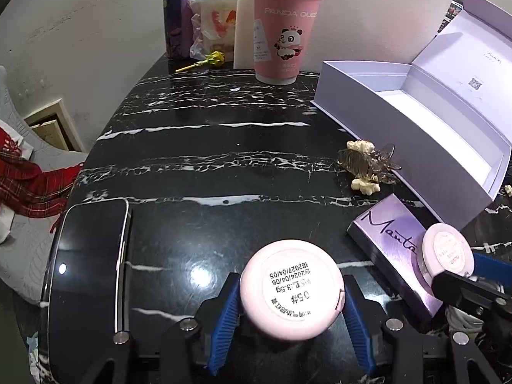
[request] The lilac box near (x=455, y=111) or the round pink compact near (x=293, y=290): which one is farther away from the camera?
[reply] the lilac box
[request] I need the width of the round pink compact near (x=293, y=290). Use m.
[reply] about 0.048 meters
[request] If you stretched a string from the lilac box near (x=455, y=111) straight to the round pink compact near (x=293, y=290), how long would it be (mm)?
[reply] about 389 millimeters
